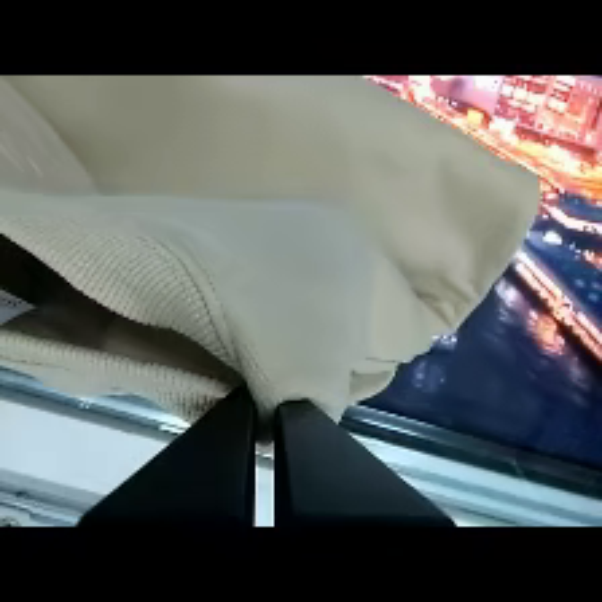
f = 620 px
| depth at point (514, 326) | 0.473 m. |
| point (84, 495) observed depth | 0.535 m. |
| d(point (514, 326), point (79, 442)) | 0.364 m. |
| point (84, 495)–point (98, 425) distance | 0.069 m. |
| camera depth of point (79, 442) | 0.520 m. |
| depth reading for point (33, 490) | 0.536 m. |
